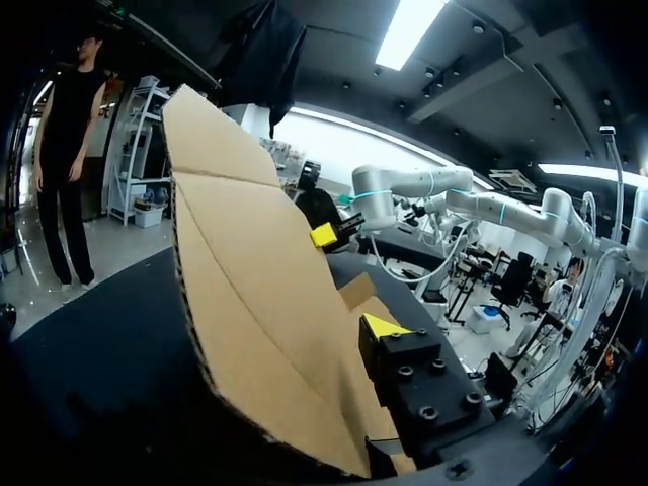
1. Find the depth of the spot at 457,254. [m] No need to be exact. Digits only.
1.79
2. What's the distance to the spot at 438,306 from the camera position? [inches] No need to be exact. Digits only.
67
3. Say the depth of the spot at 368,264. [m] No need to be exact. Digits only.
0.77
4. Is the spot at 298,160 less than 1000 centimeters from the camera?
yes
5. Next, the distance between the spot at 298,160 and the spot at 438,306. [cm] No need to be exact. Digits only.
418
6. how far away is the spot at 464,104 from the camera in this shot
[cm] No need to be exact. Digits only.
269
